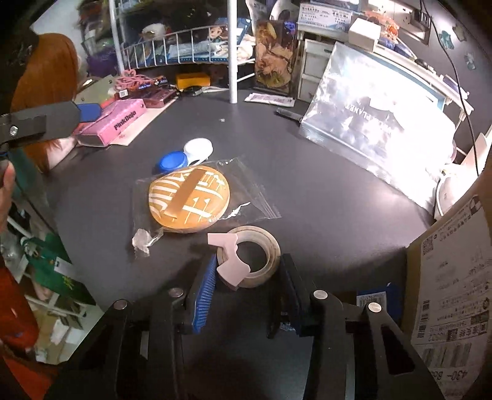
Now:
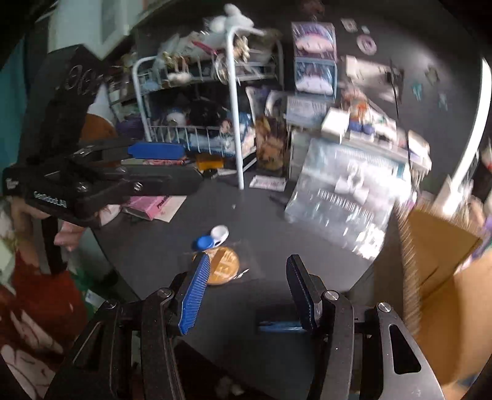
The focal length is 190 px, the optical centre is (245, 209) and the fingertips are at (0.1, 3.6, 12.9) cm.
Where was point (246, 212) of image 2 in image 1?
[241, 127]
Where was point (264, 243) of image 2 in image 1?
[271, 164]
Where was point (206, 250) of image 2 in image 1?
[173, 172]
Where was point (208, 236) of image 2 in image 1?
[179, 153]
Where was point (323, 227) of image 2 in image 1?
[357, 149]
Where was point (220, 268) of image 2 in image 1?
[195, 200]
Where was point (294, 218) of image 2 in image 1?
[316, 133]
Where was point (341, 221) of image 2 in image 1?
[379, 144]
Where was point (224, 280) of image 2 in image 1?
[202, 222]
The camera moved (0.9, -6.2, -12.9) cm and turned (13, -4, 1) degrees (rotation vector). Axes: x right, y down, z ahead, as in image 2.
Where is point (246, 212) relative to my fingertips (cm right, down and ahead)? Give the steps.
In image 1: (241, 127)
Lens distortion: too large to triangulate
Depth by eye ≈ 38.9 cm
Right of the camera = (x - centre x) × depth / focal length = (246 - 245) × 38.9 / 190 = 0.2 cm
Down from the camera = (y - centre y) × depth / focal length = (212 - 209) × 38.9 / 190 = 0.6 cm
From the fingertips = (right, down, depth) - fingertips = (0.2, 0.6, 38.9) - (0.1, 3.6, 12.9) = (0.1, -3.0, 26.0) cm
Would the fingertips close on that exact spot? no
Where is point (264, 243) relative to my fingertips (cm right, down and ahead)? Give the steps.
In image 1: (271, 164)
Lens distortion: small
Corrected for the turn = (271, 164) rotated by (-13, 4, -1) degrees = (283, 207)
Disparity in y = 207 - 243 = -36 px
Pixels from centre = 207 - 209 = -2 px
Depth = (focal length × move down - pixels from centre × move ahead) / disparity = (190 × (-6.2) - (-2) × (-12.9)) / (-36) = (-1178 - 25.8) / (-36) = -1203.8 / (-36) = 33.4 cm
Right of the camera = (x - centre x) × depth / focal length = (264 - 245) × 33.4 / 190 = 3.3 cm
Down from the camera = (y - centre y) × depth / focal length = (243 - 209) × 33.4 / 190 = 6.0 cm
From the fingertips = (right, down, depth) - fingertips = (3.3, 6.0, 33.4) - (0.1, 3.6, 12.9) = (3.2, 2.4, 20.5) cm
Would the fingertips close on that exact spot? no
